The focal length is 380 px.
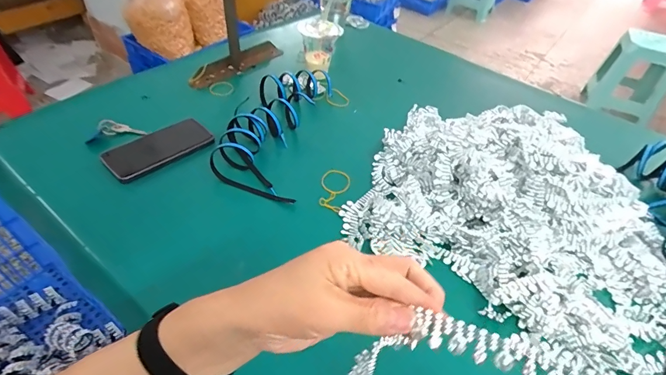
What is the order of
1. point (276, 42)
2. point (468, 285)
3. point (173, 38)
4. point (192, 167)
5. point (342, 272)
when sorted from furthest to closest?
point (173, 38), point (276, 42), point (192, 167), point (468, 285), point (342, 272)

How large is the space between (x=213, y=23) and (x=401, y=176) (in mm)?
2067

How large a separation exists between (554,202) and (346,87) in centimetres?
46.5

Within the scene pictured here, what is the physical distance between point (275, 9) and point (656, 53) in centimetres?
213.3

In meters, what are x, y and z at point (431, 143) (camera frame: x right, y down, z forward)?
(0.151, -0.068, 0.587)

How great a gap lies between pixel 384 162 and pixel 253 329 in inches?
17.59

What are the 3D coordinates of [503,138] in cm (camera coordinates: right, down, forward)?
(25.7, -7.4, 57.9)

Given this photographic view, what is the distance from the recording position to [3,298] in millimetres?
1146

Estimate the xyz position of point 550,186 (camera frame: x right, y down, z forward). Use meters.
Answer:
(0.312, -0.001, 0.549)

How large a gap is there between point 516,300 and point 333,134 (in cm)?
47.0

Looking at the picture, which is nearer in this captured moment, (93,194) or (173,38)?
(93,194)

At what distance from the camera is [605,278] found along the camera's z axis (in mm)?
516

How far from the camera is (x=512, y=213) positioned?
0.526 m

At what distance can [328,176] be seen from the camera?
640 millimetres

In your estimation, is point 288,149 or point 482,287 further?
point 288,149

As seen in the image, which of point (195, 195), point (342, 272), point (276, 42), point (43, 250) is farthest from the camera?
point (43, 250)

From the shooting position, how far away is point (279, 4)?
244.8cm

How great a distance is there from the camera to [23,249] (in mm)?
1154

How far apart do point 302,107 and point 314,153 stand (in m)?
0.100

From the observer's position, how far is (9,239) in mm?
1127

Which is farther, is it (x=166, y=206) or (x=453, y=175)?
(x=166, y=206)

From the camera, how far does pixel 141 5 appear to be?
2001 mm

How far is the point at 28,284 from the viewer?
3.905 ft
